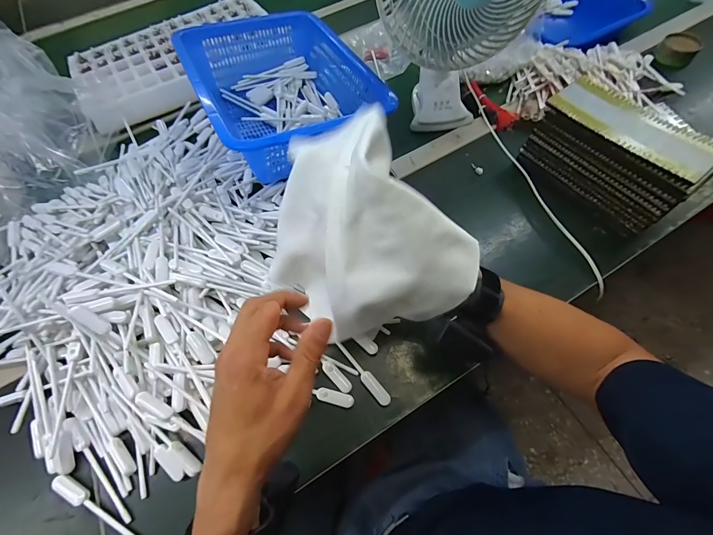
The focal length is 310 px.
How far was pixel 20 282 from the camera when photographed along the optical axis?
1.294 feet

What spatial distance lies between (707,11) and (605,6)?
0.222 m

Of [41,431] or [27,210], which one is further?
[27,210]

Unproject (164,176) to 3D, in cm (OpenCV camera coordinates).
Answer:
(-31.0, -14.6, 50.6)

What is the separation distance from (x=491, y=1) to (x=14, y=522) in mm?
777

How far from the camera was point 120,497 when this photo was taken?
0.339m

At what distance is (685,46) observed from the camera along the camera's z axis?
564mm

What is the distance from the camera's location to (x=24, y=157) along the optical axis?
500 mm

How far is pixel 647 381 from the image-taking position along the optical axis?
0.283 meters

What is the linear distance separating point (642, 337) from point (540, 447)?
0.529m

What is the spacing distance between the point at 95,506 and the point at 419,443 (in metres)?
0.442

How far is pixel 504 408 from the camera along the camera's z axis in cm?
98.8

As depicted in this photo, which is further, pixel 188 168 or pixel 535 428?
pixel 535 428

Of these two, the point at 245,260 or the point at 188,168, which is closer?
the point at 245,260

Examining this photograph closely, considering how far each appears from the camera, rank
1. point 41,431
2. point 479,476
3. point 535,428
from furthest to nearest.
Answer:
1. point 535,428
2. point 479,476
3. point 41,431

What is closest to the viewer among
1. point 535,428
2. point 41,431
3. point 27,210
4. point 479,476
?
point 41,431

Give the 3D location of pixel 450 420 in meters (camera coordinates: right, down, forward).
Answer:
(0.160, 0.258, 0.530)

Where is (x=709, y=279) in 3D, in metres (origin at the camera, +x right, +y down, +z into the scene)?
(1.272, 0.045, 1.132)

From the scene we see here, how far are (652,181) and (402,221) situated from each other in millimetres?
349

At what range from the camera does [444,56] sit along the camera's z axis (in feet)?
1.366

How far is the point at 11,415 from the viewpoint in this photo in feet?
1.217

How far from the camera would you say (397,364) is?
0.388 m

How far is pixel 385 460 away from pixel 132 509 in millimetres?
367
